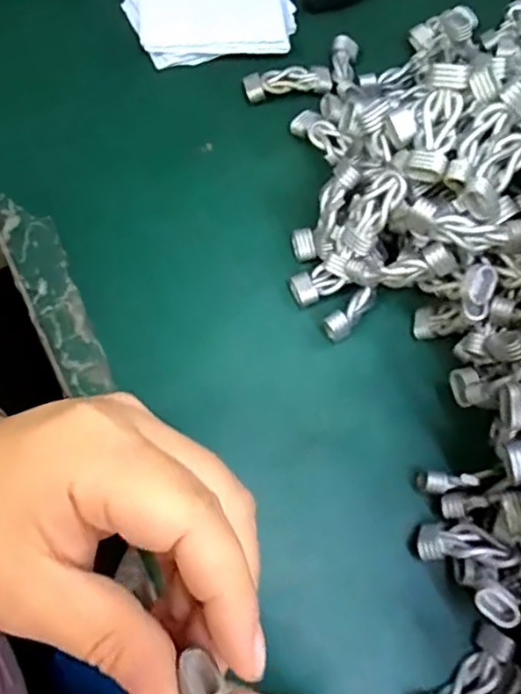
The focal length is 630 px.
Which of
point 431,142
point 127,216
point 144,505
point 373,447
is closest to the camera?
point 144,505

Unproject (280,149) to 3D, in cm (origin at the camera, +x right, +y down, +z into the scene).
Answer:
(1.0, -10.0, 31.1)

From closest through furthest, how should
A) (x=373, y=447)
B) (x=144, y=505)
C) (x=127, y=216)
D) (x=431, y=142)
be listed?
(x=144, y=505) < (x=431, y=142) < (x=373, y=447) < (x=127, y=216)

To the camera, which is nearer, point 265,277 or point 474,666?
point 474,666

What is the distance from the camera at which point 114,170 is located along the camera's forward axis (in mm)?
313

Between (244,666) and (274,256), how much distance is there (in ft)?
0.58

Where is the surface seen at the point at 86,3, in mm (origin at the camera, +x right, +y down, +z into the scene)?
(-98, -193, 338)

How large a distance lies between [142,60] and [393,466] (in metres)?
0.24

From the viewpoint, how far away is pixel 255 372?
28.0 cm

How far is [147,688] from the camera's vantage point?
0.577ft

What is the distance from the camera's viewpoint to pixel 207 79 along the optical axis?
12.62 inches

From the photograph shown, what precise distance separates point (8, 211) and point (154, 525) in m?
0.19

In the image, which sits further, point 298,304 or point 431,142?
point 298,304

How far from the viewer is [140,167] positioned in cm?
31.4

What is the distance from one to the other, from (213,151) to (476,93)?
13.3 centimetres

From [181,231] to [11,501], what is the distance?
165mm

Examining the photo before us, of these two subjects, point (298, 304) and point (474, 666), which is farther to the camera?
point (298, 304)

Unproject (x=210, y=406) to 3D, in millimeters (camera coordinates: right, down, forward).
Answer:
(-21, 24, 273)

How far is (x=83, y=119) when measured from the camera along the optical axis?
1.063 ft

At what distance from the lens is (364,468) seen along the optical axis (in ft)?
0.89

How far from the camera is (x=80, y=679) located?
0.46 m

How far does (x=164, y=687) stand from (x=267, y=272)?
17.2cm

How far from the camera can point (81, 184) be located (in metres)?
0.31
